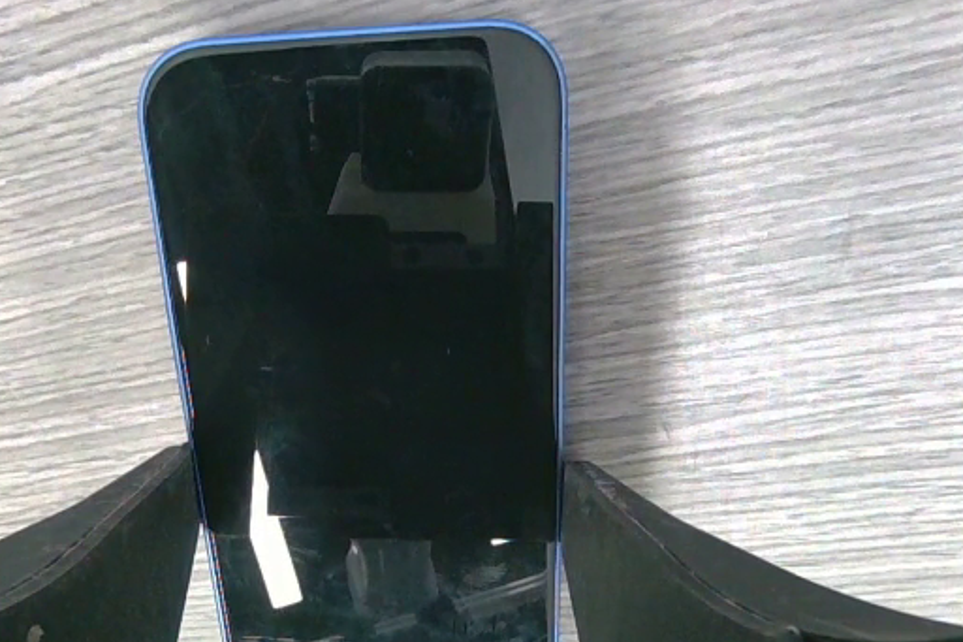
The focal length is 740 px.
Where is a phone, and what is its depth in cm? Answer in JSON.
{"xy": [358, 185], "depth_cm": 12.4}
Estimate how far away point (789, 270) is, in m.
0.130
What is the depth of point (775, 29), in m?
0.117
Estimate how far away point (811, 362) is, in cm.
13.5
